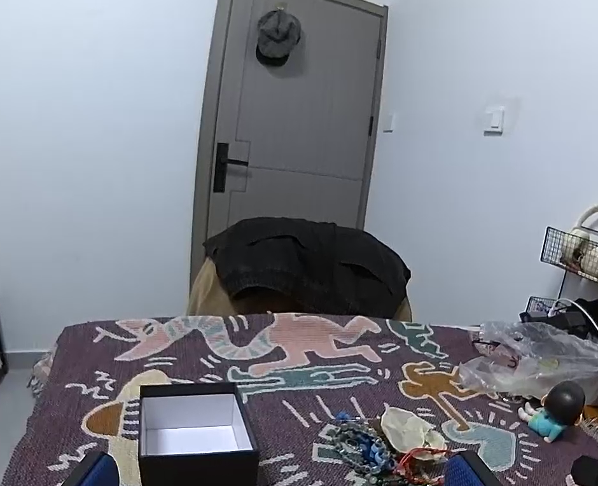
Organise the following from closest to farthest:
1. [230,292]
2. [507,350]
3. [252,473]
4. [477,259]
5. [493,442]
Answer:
[252,473], [493,442], [507,350], [230,292], [477,259]

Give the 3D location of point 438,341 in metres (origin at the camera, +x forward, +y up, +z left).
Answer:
(0.723, -0.185, -0.277)

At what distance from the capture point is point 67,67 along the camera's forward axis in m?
1.47

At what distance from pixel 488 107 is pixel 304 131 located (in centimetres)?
91.5

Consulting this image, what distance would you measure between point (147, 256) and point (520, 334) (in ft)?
5.27

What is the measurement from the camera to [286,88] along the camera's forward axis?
1.83 meters

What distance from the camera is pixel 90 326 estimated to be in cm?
56.6

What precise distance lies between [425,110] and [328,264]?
43.18 inches

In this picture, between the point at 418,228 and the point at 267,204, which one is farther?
the point at 267,204

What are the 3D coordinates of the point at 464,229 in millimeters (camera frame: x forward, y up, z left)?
(1392, 74, -620)

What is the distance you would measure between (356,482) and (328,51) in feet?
6.44

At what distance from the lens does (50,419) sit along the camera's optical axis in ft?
1.12

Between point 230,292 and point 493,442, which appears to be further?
point 230,292

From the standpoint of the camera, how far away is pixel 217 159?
1793 millimetres

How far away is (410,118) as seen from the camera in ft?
5.72

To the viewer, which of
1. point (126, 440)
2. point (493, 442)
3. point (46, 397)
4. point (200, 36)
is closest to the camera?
point (126, 440)

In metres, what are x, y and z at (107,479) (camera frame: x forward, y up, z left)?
(0.086, -0.064, 0.055)

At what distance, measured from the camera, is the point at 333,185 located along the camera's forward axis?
2023mm

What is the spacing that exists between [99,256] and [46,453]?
1.56 meters

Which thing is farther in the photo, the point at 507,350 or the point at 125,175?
the point at 125,175

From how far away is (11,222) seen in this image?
4.898ft

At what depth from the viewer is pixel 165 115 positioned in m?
1.68

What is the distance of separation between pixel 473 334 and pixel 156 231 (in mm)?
1463
